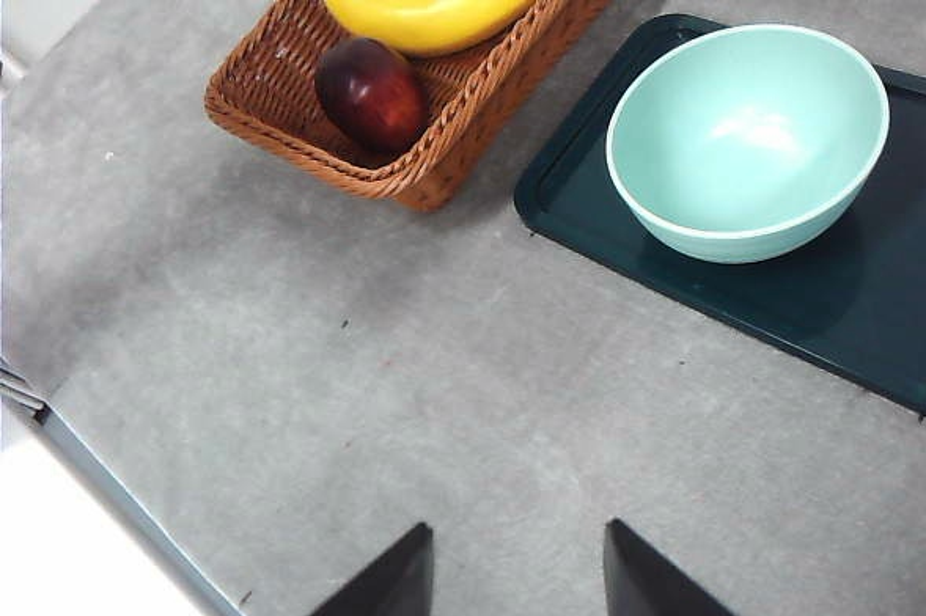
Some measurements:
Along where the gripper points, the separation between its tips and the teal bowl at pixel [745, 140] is 0.285 m.
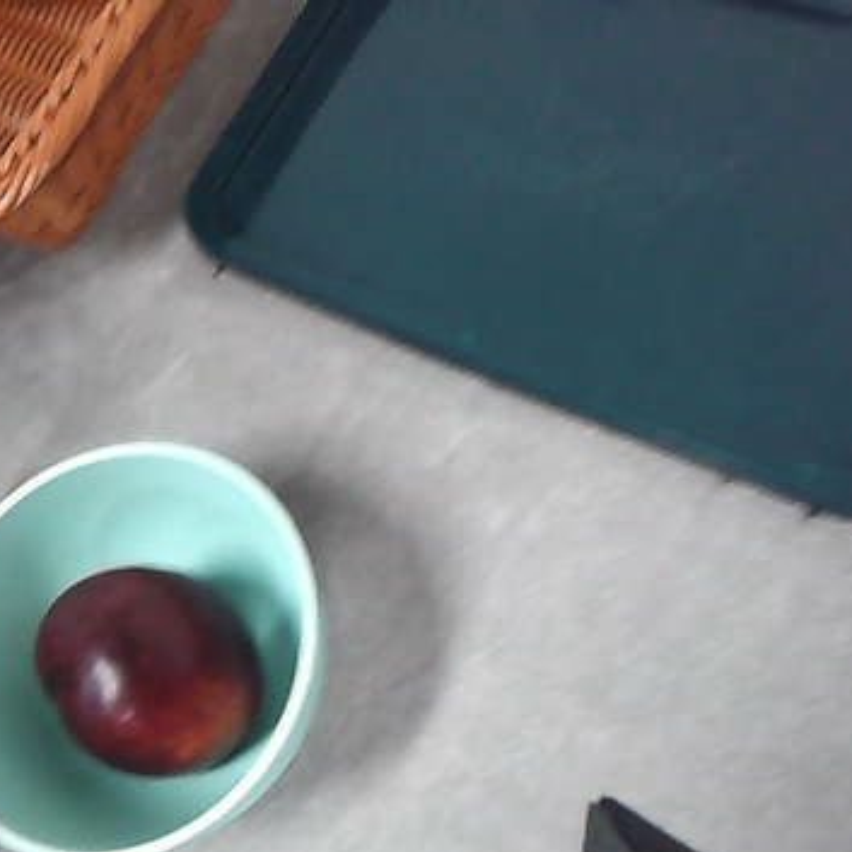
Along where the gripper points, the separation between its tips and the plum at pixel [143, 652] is 0.155 m.
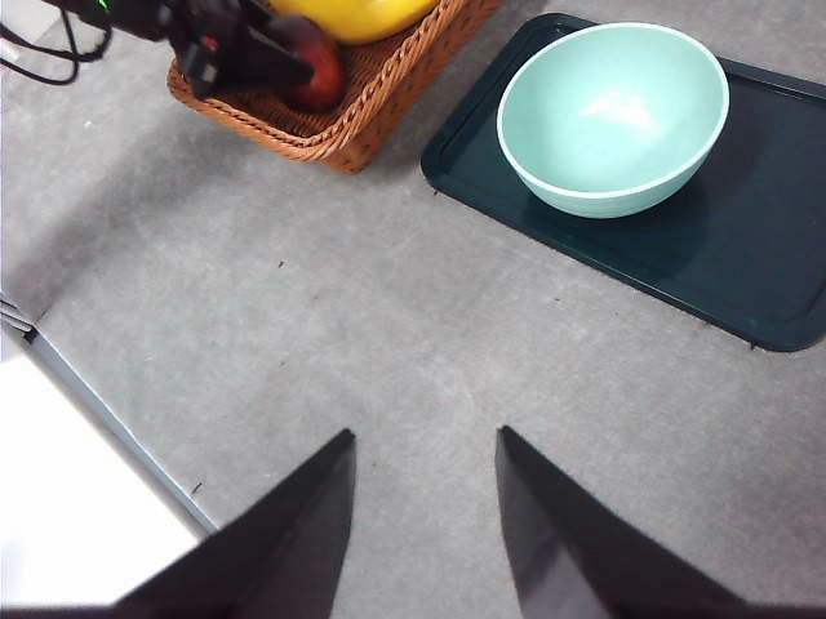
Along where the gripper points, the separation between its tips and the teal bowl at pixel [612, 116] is 0.285 m.
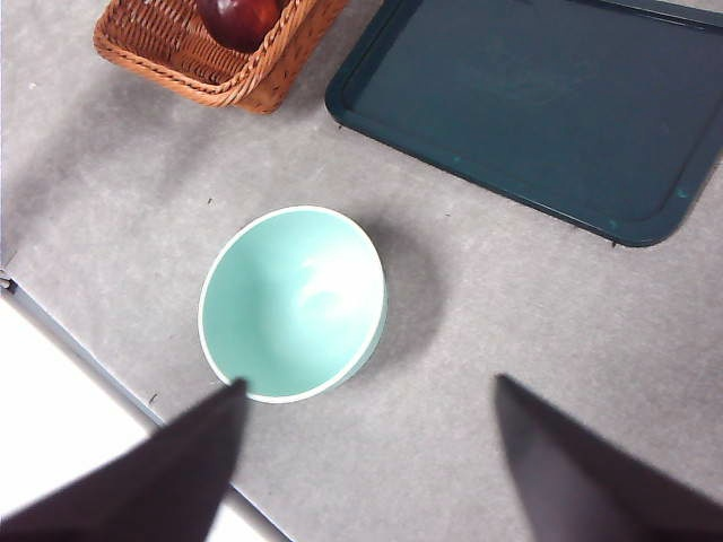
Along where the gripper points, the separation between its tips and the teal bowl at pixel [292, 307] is 0.203 m.
